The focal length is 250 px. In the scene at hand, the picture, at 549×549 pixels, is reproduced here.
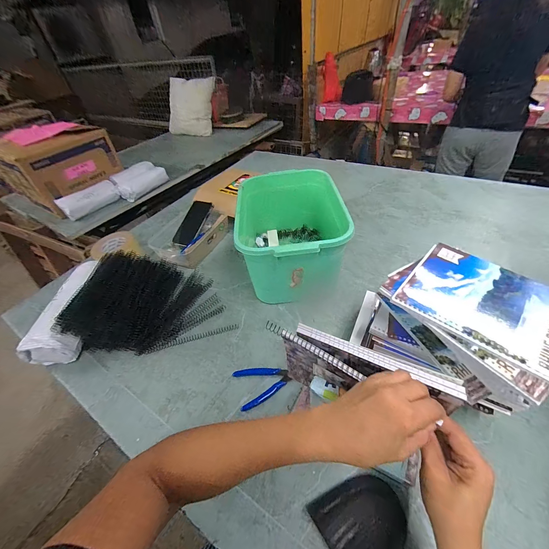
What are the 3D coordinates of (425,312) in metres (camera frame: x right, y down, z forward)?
(0.198, 0.049, 0.331)

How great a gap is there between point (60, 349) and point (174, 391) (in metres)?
0.294

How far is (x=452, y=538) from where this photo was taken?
0.231 metres

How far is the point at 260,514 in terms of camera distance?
35.7 cm

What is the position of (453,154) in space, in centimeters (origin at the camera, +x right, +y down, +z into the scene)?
(112.3, -75.4, 158.2)

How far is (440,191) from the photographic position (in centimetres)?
90.5

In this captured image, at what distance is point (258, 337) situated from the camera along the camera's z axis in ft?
1.822

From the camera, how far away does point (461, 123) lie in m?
1.557

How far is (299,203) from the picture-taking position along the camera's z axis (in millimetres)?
761

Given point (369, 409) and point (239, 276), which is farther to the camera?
point (239, 276)

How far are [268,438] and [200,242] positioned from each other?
0.586 meters

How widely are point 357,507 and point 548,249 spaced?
0.758 meters

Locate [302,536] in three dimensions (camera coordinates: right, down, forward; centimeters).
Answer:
(3.7, 35.0, 33.7)

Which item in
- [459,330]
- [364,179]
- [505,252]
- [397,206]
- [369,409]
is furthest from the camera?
[364,179]

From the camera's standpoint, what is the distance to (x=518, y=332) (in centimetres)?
29.8

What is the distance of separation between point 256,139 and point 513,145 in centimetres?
171.3

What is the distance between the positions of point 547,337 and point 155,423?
1.945 ft

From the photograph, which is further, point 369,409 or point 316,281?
point 316,281

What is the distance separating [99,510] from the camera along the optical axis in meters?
0.230

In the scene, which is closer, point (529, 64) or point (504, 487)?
point (504, 487)

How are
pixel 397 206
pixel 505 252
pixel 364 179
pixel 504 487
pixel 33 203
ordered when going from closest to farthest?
1. pixel 504 487
2. pixel 505 252
3. pixel 397 206
4. pixel 364 179
5. pixel 33 203

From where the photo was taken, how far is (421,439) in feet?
0.787

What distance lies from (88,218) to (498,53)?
7.894ft
